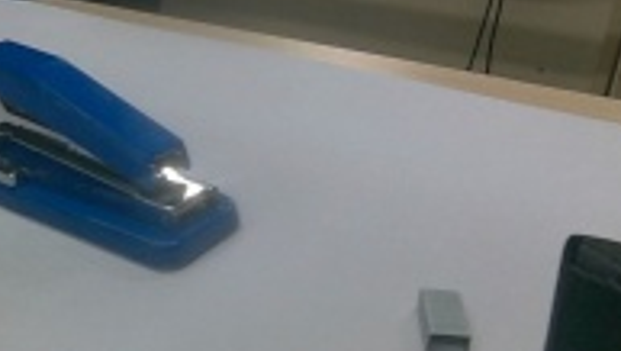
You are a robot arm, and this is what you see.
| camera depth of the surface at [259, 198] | 31.3 centimeters. |
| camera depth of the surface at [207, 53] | 49.7 centimeters. |
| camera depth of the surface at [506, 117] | 41.3 centimeters. |
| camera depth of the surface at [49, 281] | 24.2 centimeters. |
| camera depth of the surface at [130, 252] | 26.1 centimeters. |
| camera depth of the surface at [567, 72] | 151.3 centimeters. |
